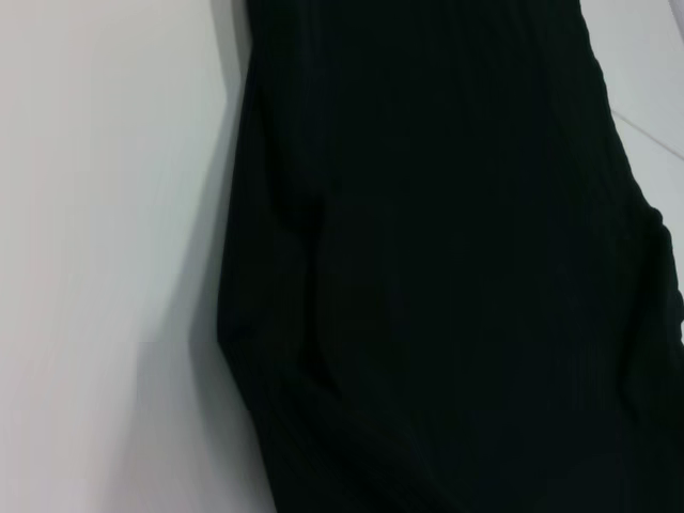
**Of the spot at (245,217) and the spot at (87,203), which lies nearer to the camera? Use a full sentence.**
Looking at the spot at (245,217) and the spot at (87,203), the camera sits closer to the spot at (87,203).

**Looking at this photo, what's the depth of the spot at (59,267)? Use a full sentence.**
The scene depth at the spot at (59,267) is 0.20 m.

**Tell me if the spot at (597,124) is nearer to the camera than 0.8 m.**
Yes.

